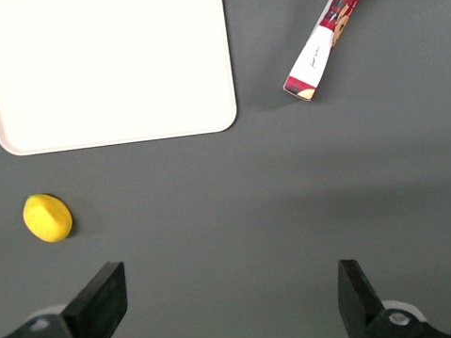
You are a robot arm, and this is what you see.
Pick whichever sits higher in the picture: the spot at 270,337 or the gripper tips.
In the picture, the gripper tips appear higher than the spot at 270,337.
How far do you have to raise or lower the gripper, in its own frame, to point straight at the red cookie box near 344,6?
You'd move 174 mm up.
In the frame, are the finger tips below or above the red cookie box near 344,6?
The finger tips appear below the red cookie box near 344,6 in the frame.
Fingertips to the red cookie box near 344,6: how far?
Estimated at 383 mm.
